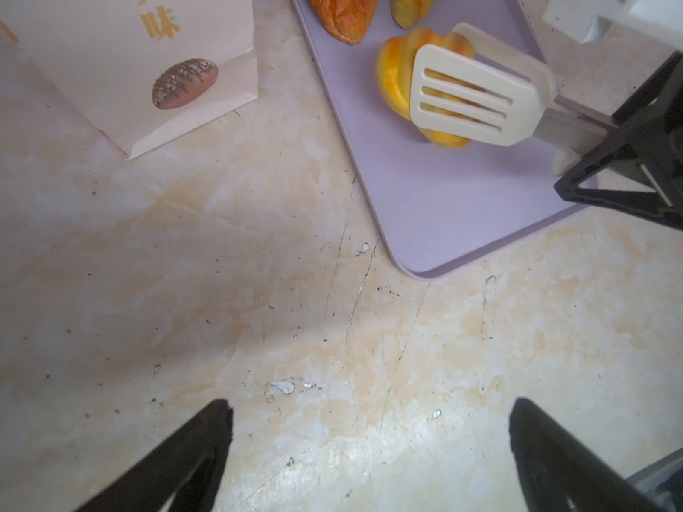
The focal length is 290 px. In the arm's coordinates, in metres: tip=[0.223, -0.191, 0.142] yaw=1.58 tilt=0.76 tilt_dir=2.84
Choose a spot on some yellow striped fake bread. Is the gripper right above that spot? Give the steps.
Yellow striped fake bread: pixel (390, 75)
Spot straight below the gripper: (319, 369)
Gap right in the image ~ 0.038 m
Gap up in the image ~ 0.200 m
Image right, in the arm's axes = (cos(yaw), sin(yaw)) = (cos(1.58), sin(1.58)) = (-0.009, 1.000)
Image up, in the arm's axes = (-sin(yaw), cos(yaw)) = (-1.000, -0.009)
Move = gap right * image right + gap up * image up = 0.038 * (-0.009, 1.000) + 0.200 * (-1.000, -0.009) = (-0.200, 0.036) m
Target = tip + move = (0.223, -0.191) + (-0.200, 0.036) = (0.023, -0.155) m
Distance to move = sqrt((-0.200)**2 + 0.036**2) = 0.203 m
Lined up (within 0.02 m)? 0.203 >= 0.02, so no
